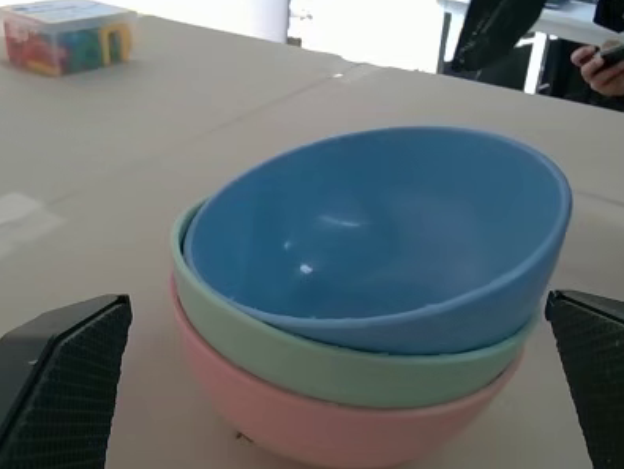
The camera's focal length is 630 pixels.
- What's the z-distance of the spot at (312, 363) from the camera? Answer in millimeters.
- That's 174 millimeters.
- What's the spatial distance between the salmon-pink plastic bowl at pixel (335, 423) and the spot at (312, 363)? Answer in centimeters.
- It comes to 2.2 centimeters.
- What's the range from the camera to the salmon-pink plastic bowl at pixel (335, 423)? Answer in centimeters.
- It's 18.2 centimeters away.
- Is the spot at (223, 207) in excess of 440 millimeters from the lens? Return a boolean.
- False
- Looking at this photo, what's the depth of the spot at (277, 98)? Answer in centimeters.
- I'd estimate 64.9 centimeters.
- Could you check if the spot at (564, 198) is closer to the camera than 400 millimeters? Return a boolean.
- True
